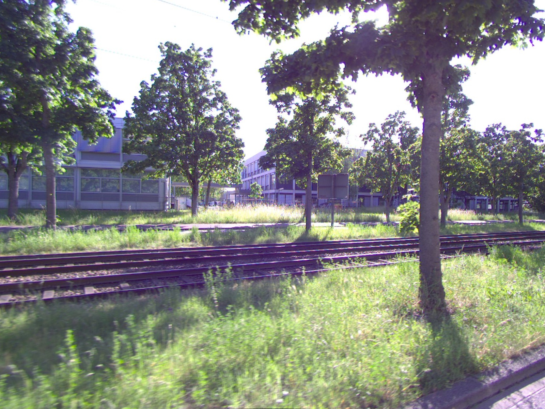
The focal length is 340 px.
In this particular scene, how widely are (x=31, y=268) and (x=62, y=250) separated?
92.6 inches

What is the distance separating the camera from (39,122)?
11331 mm

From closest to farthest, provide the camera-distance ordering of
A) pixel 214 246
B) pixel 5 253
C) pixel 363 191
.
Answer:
pixel 5 253
pixel 214 246
pixel 363 191

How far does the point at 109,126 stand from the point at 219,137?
13223 millimetres

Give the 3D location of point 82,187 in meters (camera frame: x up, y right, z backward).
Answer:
(1.72, -19.81, -35.00)

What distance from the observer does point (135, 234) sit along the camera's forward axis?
12.0 m

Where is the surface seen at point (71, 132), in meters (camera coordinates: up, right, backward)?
(2.34, -6.81, -11.38)

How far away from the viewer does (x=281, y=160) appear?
55.1 feet

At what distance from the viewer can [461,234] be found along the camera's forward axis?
19864 mm

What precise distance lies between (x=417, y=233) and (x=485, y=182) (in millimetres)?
57839

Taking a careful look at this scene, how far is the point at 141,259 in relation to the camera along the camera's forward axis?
9.14 m

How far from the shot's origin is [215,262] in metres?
9.20

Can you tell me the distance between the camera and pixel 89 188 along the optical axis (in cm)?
3483

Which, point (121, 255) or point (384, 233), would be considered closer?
point (121, 255)

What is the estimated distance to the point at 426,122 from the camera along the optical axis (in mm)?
4616

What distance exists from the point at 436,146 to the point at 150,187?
118 ft

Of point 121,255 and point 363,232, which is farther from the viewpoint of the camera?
point 363,232

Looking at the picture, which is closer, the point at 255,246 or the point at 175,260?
the point at 175,260

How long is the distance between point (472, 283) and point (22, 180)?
1562 inches

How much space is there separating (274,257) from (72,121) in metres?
8.14

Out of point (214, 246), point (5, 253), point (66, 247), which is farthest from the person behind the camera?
point (214, 246)

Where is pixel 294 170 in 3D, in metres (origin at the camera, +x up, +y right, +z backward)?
(1.70, 1.16, -17.47)

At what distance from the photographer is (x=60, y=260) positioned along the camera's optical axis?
9.43 metres
